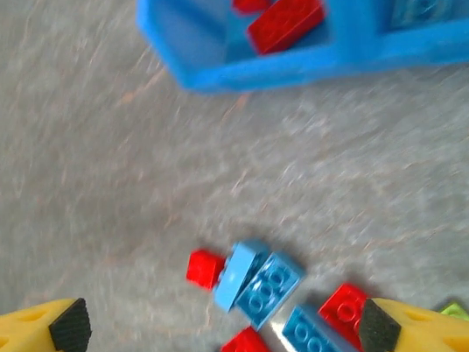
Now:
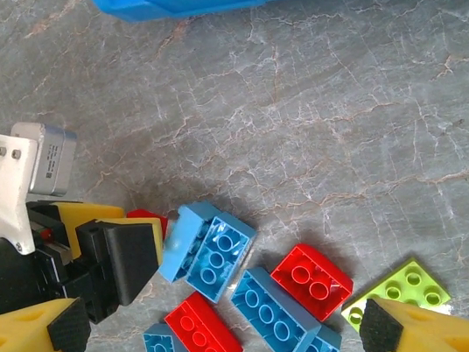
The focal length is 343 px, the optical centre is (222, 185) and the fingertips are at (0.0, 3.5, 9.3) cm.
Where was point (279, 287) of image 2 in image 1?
[326, 323]
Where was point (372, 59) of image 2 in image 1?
[406, 125]
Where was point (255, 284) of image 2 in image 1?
[304, 319]
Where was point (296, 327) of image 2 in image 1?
out of view
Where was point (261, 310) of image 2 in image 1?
[309, 344]
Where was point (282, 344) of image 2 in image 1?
out of view
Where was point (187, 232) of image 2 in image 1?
[241, 266]
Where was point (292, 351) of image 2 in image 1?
out of view
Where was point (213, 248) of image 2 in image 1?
[264, 281]
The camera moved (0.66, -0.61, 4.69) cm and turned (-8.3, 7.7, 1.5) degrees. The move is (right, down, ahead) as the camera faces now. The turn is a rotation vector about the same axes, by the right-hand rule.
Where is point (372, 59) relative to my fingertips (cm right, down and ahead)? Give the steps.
In image 1: (406, 125)
Lens distortion: small, but the point shifts too little to triangulate reliably
Estimated depth ≈ 22.3 cm
Right of the camera = (x − centre x) × depth / focal length = (372 − 222) × 22.3 / 343 = 9.8 cm
Down from the camera = (y − centre y) × depth / focal length = (59 − 185) × 22.3 / 343 = -8.2 cm
From the fingertips = (right, down, depth) − fingertips = (9.8, -8.2, 22.3) − (0.0, 3.5, 9.3) = (9.8, -11.7, 13.0) cm
Between the fingers? no
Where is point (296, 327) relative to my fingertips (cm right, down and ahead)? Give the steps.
In image 1: out of view, so can't triangulate
Estimated depth ≈ 23.1 cm
Right of the camera = (x − centre x) × depth / focal length = (296 − 222) × 23.1 / 343 = 5.0 cm
Down from the camera = (y − centre y) × depth / focal length = (327 − 185) × 23.1 / 343 = 9.6 cm
From the fingertips = (right, down, depth) − fingertips = (5.0, 9.6, 23.1) − (0.0, 3.5, 9.3) = (5.0, 6.1, 13.8) cm
Between the fingers? no
